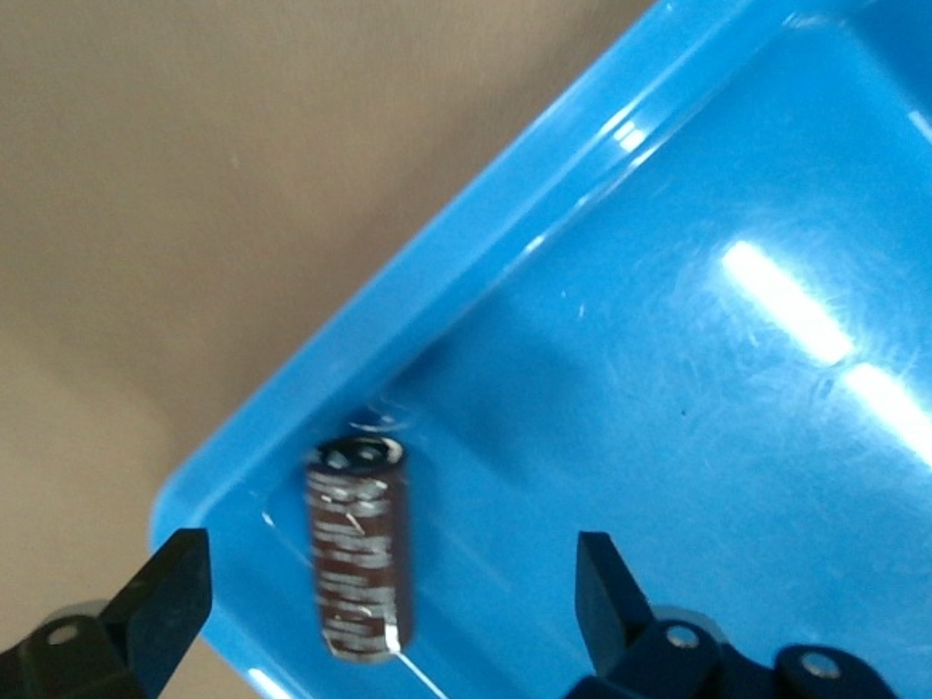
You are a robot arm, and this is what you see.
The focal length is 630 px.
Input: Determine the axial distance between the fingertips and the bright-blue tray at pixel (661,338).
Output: 0.4 in.
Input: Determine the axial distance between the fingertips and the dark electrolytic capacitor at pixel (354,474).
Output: 0.3 in.
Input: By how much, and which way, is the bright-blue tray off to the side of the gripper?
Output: Right: 2.9 in.
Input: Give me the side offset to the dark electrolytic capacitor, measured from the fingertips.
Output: Left: 0.4 in.
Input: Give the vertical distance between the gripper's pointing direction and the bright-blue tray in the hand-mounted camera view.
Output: Up: 2.3 in.
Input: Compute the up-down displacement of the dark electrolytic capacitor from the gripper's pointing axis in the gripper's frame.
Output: Up: 0.9 in.
